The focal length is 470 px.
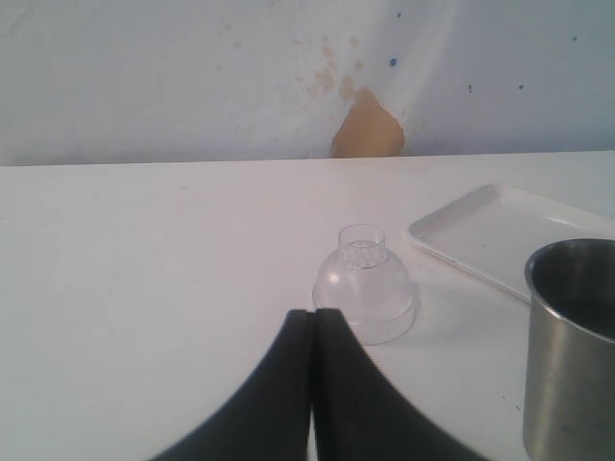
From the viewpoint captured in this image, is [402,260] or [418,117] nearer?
[402,260]

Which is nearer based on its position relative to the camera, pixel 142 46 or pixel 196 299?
pixel 196 299

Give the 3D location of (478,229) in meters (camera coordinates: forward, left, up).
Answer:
(0.526, -0.191, -0.022)

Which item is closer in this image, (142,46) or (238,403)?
(238,403)

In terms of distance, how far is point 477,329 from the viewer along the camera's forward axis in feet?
1.281

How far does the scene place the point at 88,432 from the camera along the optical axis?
1.073 ft

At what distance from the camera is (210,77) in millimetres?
726

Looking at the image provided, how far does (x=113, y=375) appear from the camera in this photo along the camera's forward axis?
372mm

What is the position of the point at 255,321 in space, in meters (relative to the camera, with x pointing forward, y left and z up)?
(0.417, 0.045, -0.098)

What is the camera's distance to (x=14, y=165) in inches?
32.72

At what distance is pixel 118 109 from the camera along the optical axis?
76.1 cm

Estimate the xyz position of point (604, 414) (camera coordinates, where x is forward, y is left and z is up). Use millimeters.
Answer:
(222, -139, -96)

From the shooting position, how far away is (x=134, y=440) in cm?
32.0

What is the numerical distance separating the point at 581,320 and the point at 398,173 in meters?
0.425

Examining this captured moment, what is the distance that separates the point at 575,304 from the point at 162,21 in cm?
63.7

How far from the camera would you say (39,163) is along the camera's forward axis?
82.2 cm

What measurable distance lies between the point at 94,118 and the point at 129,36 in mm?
153

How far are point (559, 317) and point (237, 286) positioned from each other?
1.011 ft

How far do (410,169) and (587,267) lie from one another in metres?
0.429

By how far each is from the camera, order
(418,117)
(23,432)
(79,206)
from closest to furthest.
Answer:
(23,432) < (79,206) < (418,117)

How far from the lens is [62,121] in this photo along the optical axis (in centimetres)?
77.8

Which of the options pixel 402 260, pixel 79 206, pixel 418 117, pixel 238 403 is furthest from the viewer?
pixel 418 117

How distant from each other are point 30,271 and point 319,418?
0.508m
